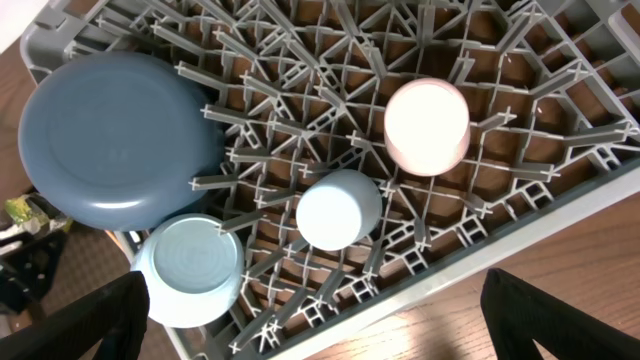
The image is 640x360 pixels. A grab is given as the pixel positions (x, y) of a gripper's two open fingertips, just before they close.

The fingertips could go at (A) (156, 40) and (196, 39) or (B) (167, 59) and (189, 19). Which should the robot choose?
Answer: A

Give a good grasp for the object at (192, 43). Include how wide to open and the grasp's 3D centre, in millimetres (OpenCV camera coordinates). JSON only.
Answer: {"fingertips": [[171, 51], [183, 25]], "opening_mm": 33, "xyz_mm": [-161, -161, 371]}

